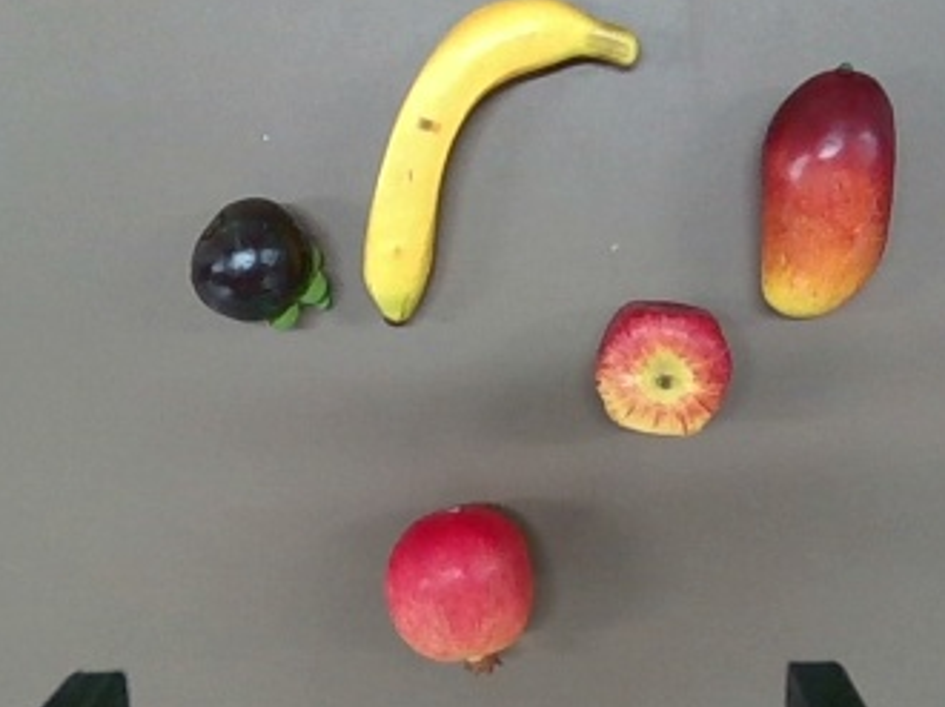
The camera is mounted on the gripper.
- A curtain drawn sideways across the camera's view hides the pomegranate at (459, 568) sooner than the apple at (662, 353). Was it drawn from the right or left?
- left
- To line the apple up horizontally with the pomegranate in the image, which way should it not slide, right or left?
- right
